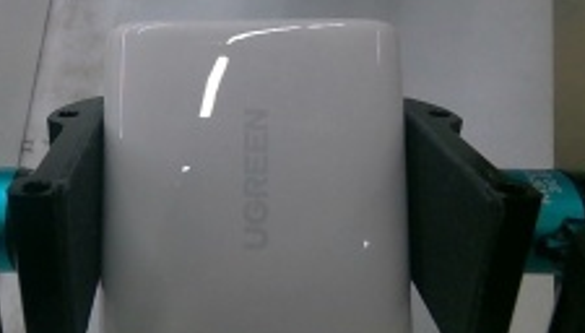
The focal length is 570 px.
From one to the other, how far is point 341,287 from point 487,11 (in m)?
0.126

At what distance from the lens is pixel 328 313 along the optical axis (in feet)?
0.291

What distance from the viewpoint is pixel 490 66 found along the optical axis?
176mm

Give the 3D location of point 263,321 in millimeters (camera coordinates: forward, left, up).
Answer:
(88, 5, -23)

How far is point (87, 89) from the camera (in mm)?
191

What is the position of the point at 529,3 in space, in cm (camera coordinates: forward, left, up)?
(18.1, -7.0, 4.9)

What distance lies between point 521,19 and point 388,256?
0.121 metres

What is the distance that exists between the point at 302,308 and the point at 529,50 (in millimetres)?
123

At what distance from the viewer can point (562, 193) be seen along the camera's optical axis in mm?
84

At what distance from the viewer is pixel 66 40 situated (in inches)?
7.92

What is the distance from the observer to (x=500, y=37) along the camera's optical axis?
179 mm

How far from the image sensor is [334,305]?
0.088 metres

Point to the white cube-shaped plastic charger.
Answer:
[250,178]

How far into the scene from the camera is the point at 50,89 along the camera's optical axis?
0.193m
